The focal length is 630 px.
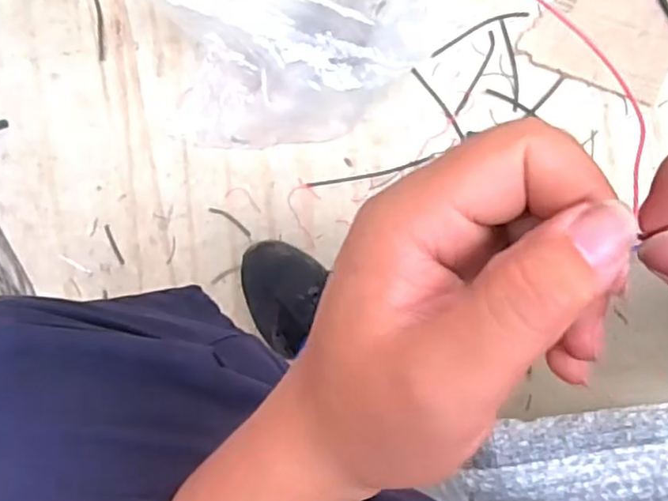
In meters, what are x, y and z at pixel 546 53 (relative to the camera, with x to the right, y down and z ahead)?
(0.237, -0.216, 0.683)

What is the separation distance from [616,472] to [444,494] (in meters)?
0.13

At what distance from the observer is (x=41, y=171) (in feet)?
2.69

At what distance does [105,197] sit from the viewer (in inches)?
31.66

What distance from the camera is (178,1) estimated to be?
1.970 feet

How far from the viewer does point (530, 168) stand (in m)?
0.15

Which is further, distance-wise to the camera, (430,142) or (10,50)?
(10,50)

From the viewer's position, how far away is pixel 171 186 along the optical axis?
2.562 ft

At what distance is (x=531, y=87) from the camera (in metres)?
0.69

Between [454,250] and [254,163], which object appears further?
[254,163]

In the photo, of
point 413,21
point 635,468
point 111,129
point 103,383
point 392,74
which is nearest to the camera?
point 103,383

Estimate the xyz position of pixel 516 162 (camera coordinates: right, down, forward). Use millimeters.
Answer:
(44, -21, 148)

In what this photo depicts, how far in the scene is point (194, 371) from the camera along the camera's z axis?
0.31 meters

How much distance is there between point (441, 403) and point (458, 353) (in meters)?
0.01

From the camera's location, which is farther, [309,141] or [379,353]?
[309,141]

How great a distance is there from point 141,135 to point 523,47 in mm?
462

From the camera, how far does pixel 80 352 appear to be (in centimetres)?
28.7

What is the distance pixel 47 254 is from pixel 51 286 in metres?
0.04

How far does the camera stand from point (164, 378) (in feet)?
0.98

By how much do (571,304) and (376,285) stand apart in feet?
0.15

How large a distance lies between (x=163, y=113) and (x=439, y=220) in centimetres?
68.4

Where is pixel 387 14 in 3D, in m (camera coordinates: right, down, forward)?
(0.060, -0.251, 0.681)

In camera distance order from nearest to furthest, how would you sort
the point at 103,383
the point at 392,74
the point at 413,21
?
the point at 103,383
the point at 392,74
the point at 413,21
